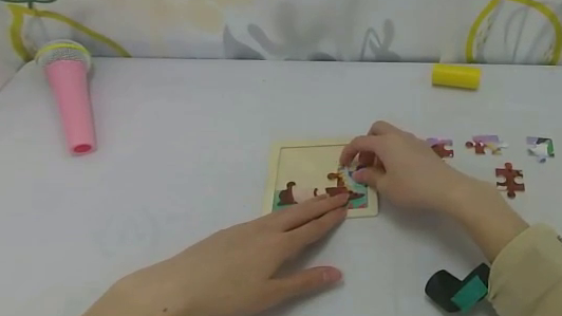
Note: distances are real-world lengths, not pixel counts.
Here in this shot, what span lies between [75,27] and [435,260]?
51.4 centimetres

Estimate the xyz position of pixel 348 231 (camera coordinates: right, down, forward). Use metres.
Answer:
(0.061, 0.076, 0.484)

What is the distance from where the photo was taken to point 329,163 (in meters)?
0.54

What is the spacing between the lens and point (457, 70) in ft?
1.89

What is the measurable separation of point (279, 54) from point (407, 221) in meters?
0.31

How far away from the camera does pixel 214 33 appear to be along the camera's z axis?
0.64 metres

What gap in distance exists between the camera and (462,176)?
0.41 meters

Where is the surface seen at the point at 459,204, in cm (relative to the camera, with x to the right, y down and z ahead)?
(14.2, 4.6, 40.0)

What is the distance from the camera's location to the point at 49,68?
64.6 cm

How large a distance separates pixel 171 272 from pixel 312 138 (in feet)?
0.73

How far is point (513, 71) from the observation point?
0.59 m

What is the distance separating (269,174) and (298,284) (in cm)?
14.8

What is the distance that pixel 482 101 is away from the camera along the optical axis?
1.836 ft

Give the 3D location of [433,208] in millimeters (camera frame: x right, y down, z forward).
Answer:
(125, 51, 419)

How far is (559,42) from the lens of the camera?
56.6cm

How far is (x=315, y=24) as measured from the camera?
24.20 inches
